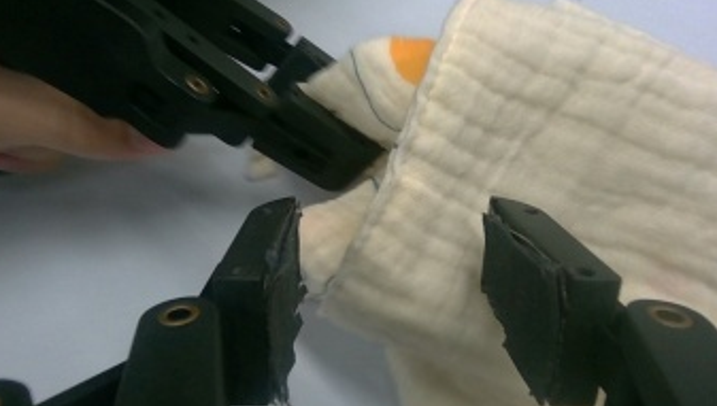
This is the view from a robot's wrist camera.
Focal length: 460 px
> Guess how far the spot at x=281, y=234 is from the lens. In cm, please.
About 8.9 cm.
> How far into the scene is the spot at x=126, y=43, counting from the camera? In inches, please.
About 4.6 in.
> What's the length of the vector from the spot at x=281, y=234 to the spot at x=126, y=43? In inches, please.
About 2.8 in.
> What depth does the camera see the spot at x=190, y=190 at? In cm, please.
About 18.6 cm.
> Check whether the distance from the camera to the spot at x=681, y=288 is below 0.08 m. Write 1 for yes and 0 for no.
0
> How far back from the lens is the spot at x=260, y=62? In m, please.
About 0.172 m.
